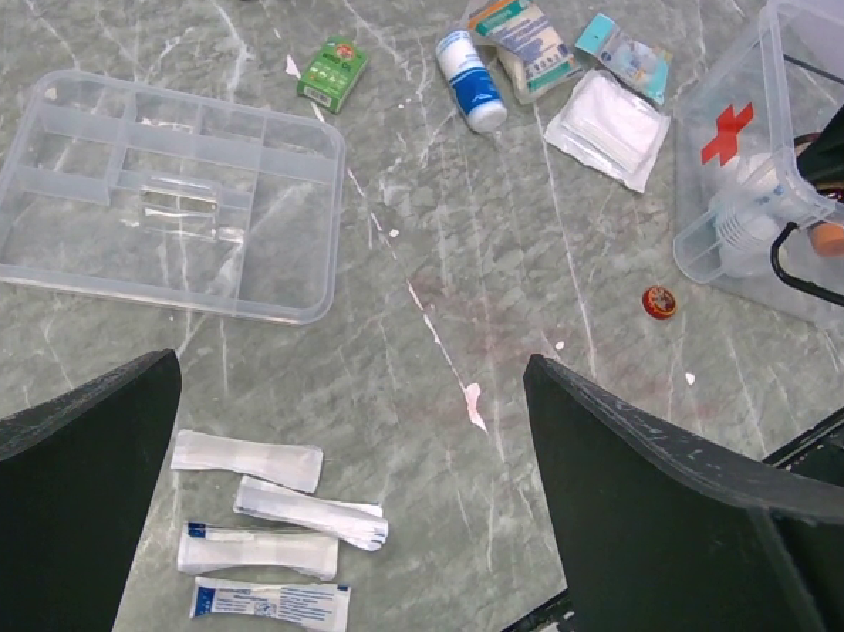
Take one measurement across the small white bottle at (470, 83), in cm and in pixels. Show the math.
Physical size ~ 9.0 cm
Opposite edges: (447, 36), (494, 130)
Size in the image = sqrt((494 - 447)**2 + (130 - 36)**2) = 105 px
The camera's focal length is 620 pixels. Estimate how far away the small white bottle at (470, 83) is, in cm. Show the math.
Distance from the camera = focal length * physical size / size in the image = 620 * 9.0 / 105 = 53.1 cm
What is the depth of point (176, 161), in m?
0.423
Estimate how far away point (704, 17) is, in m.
0.666
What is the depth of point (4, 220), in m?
0.374
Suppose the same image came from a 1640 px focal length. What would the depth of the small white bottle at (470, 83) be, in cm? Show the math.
Distance from the camera = focal length * physical size / size in the image = 1640 * 9.0 / 105 = 140.6 cm
